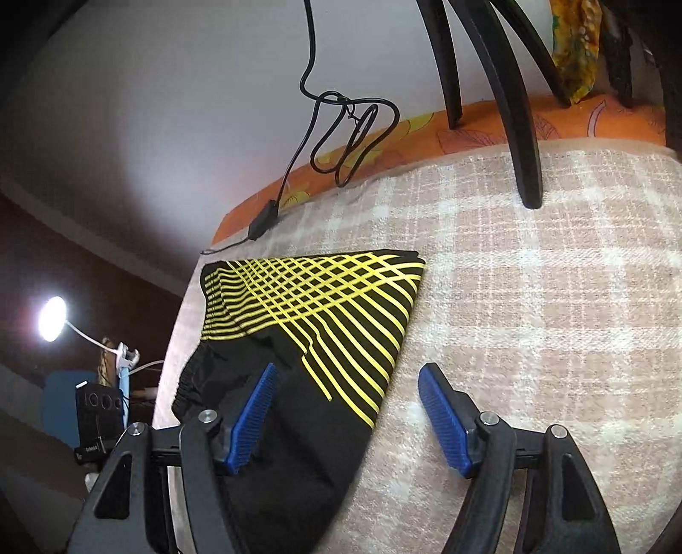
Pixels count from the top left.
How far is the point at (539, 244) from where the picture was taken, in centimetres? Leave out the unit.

9.4

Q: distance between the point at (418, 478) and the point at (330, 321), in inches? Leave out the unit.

3.6

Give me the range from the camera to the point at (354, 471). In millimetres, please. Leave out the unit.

105

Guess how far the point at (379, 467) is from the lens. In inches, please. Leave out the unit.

4.0

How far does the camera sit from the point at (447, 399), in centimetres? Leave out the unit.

8.1

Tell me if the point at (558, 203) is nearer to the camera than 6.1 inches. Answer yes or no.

Yes.

